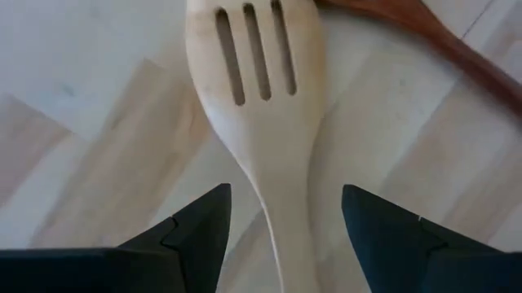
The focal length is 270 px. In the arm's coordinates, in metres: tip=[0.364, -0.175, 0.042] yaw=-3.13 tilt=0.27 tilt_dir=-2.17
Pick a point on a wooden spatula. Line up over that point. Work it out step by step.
Wooden spatula: at (404, 12)
Going straight down, the gripper lands at: (275, 179)
Error right in the picture ≈ 0.059 m
Error up in the picture ≈ 0.079 m
Picture right, in the arm's axes = (cos(yaw), sin(yaw)) = (cos(-3.13), sin(-3.13)) = (-1.000, -0.012)
Picture up, in the arm's axes = (-sin(yaw), cos(yaw)) = (0.012, -1.000)
Move = error right × picture right + error up × picture up = 0.059 × (-1.000, -0.012) + 0.079 × (0.012, -1.000) = (-0.058, -0.080) m
Target = tip + move = (0.364, -0.175) + (-0.058, -0.080) = (0.306, -0.255) m
Distance to move = √((-0.058)² + (-0.080)²) = 0.099 m
Lined up before moving (within 0.02 m)? 0.099 ≥ 0.02, so no
